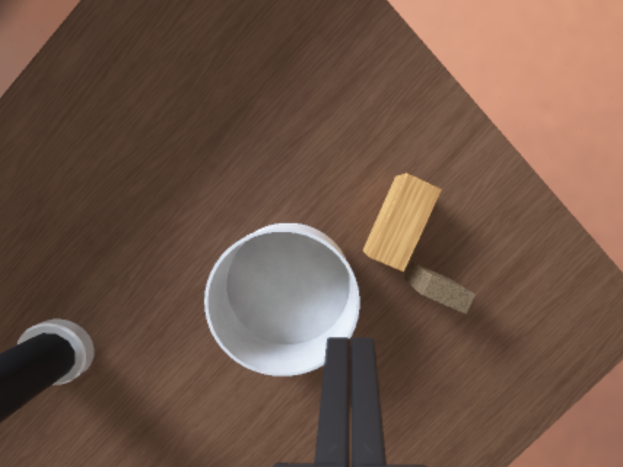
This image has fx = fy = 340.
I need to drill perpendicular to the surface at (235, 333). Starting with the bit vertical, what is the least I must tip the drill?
90 deg
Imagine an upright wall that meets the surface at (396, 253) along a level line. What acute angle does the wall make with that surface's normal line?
0 deg
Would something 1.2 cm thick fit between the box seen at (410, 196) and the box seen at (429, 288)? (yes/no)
yes
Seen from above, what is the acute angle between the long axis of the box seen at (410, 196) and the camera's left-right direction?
67 deg
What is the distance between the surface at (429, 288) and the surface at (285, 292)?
20.2 cm
